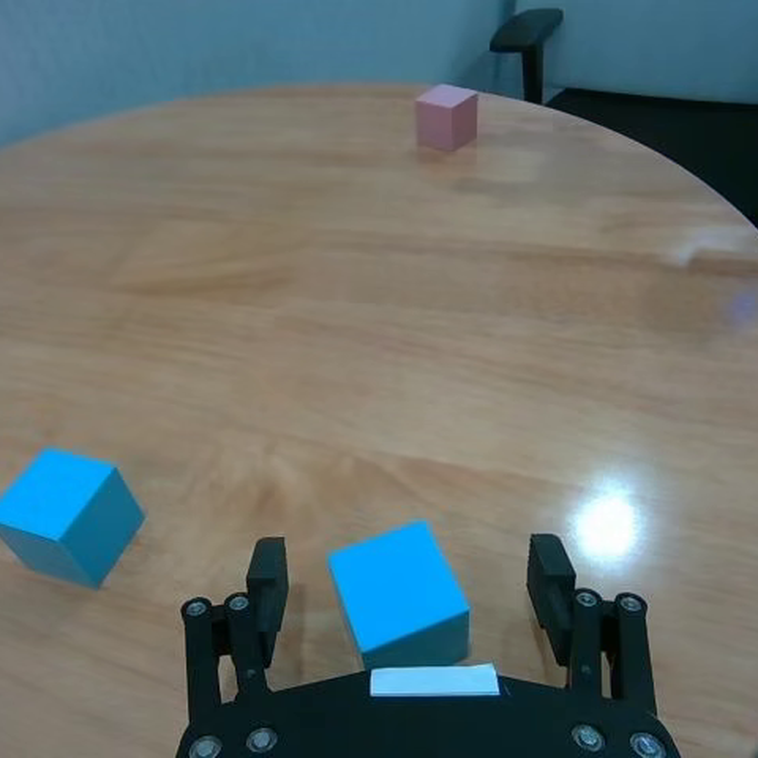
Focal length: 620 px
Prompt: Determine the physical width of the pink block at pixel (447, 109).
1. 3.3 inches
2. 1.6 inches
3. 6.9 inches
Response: 2

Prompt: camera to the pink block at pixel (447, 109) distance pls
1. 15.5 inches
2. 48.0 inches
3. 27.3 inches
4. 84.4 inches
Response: 1

